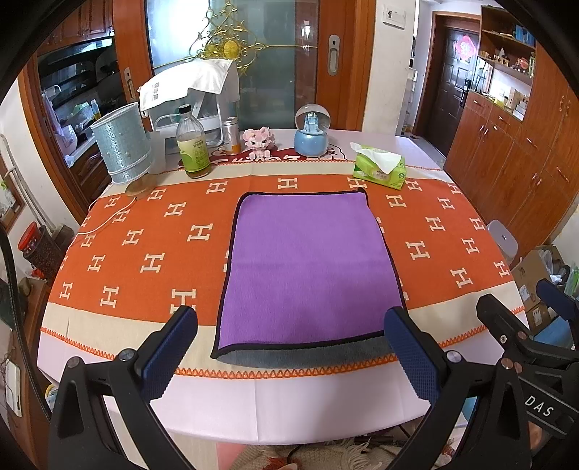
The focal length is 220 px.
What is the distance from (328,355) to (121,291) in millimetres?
380

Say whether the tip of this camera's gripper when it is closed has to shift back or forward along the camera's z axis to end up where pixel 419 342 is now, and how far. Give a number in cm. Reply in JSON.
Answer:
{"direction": "back", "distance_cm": 5.5}

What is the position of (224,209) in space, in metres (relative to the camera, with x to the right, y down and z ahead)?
(-0.135, -0.077, 0.463)

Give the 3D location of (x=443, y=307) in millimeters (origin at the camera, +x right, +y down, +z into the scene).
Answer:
(275, 110, 313)

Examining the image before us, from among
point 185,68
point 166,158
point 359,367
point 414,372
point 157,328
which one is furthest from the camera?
point 166,158

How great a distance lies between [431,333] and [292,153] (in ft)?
1.892

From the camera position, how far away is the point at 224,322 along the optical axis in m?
0.304

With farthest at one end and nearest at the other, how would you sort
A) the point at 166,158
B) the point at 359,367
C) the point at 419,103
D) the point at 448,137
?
the point at 419,103 > the point at 448,137 > the point at 166,158 > the point at 359,367

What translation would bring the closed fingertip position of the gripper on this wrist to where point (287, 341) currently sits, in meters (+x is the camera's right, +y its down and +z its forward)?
(-0.001, 0.098, 0.158)

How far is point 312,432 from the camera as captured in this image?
8.27 inches

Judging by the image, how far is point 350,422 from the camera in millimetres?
216

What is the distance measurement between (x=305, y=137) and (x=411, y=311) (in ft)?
1.642

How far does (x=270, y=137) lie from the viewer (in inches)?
23.13

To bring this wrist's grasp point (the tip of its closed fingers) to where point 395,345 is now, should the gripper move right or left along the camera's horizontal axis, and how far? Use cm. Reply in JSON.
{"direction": "right", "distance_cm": 5.4}

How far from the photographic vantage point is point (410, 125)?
261.9 centimetres

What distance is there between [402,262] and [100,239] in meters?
0.683

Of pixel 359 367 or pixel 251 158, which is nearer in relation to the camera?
pixel 359 367

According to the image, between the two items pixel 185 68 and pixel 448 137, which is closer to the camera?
pixel 185 68

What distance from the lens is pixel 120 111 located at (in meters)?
0.326

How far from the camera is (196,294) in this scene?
33.7 centimetres

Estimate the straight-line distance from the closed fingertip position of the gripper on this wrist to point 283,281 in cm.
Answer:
22.1

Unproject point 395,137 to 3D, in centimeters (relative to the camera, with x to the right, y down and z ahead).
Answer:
(44.4, -44.5, 76.3)

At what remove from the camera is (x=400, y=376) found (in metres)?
0.251

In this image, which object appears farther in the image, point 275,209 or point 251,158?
point 251,158

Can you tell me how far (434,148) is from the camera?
2450 mm

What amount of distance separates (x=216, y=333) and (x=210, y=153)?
0.564 metres

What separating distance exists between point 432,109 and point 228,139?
3282 mm
